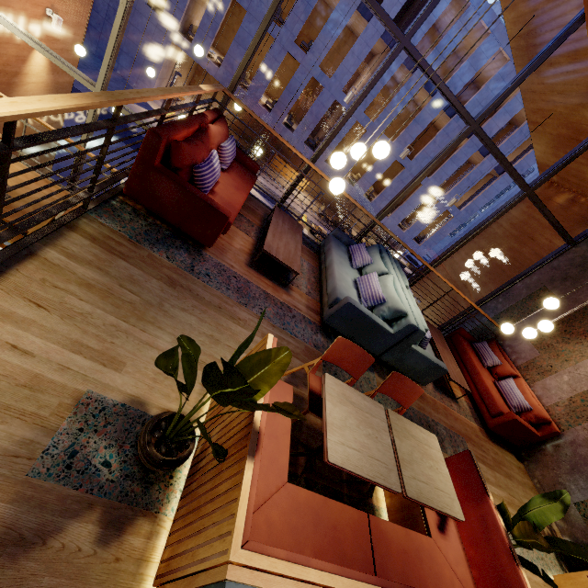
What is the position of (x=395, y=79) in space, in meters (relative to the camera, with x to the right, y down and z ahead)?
(8.33, -17.60, 24.12)

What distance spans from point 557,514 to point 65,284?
4.21 meters

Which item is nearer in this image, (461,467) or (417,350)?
(461,467)

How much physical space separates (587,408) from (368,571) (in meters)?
5.90

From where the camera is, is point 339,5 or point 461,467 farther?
point 339,5

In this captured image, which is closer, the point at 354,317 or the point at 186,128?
the point at 186,128

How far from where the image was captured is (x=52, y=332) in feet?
6.36

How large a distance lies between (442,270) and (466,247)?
3.34 ft

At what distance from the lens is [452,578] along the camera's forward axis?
2.16m

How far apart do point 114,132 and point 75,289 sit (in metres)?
1.31

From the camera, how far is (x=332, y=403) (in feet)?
6.68

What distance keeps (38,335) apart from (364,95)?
19.8ft

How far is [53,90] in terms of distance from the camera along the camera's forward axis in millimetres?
7578

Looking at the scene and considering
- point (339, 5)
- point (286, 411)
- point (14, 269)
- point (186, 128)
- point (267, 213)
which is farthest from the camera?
point (339, 5)

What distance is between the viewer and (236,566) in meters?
1.08

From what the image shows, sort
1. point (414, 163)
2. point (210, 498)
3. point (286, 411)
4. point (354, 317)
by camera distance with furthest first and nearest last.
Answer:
1. point (414, 163)
2. point (354, 317)
3. point (210, 498)
4. point (286, 411)

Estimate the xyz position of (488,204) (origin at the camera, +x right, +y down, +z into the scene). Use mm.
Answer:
(34100, -15720, 51594)

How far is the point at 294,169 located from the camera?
95.1ft

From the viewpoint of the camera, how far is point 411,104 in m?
25.3

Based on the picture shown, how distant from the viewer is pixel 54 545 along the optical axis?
4.50 feet

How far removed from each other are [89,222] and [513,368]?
7.94m

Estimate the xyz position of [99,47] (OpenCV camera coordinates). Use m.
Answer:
(-12.32, -15.64, 18.64)

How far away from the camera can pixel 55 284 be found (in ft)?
7.06
